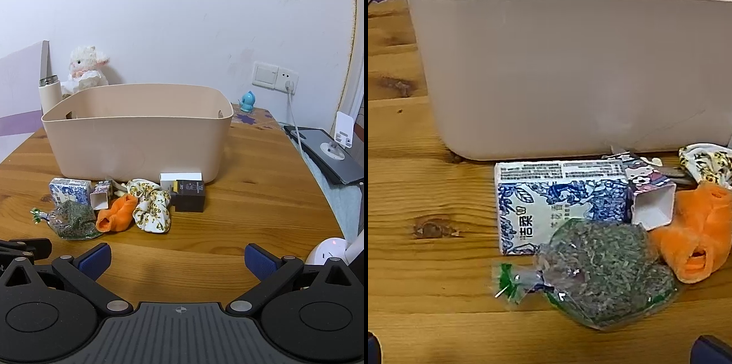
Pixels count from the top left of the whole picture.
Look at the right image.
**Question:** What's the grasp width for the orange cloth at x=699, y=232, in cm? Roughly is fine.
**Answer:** Around 4 cm across.

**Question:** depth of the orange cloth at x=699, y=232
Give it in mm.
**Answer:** It's about 236 mm away.

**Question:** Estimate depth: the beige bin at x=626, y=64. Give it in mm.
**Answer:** I'd estimate 238 mm.

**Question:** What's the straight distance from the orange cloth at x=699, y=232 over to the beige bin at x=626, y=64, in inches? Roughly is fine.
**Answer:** approx 4 in

